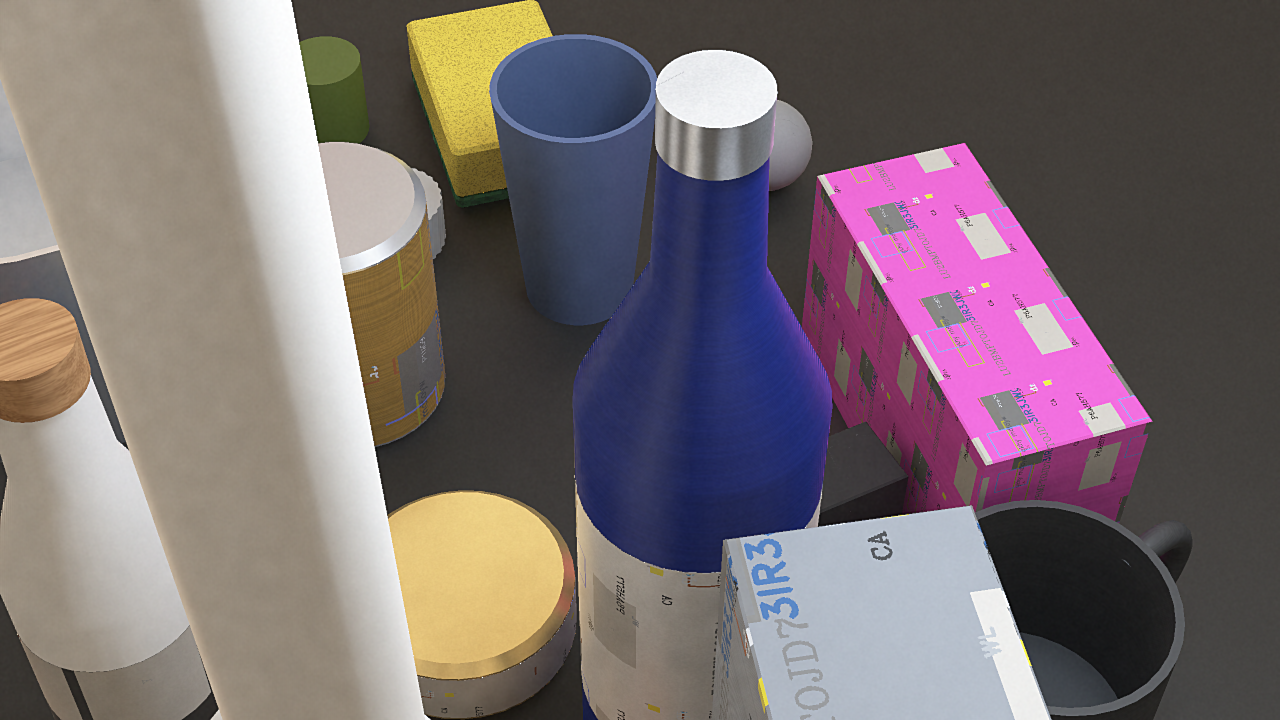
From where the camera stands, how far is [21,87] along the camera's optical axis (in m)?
0.289

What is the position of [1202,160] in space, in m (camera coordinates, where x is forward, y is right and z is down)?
(0.889, 0.270, -0.096)

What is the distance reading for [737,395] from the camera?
50.4 centimetres

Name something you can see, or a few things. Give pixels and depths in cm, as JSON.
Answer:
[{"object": "cup", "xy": [575, 178], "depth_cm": 73.9}, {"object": "cylinder", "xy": [335, 89], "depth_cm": 86.3}]

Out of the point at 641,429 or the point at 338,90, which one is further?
the point at 338,90

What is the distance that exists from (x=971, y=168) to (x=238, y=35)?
1.623 feet

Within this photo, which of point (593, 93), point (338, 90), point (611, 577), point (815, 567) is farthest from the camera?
point (338, 90)

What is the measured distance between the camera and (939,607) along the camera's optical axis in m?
0.473

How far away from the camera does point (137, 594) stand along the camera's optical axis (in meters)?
0.544

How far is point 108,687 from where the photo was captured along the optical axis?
566mm

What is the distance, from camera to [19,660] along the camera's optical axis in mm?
697

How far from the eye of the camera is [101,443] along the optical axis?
1.703 feet

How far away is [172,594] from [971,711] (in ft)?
0.801

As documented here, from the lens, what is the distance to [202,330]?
12.77 inches

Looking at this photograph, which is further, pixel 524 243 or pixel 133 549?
pixel 524 243

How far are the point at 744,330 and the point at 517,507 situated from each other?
8.97 inches

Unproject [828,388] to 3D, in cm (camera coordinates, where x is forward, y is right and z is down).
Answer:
(53.9, 5.5, 0.8)
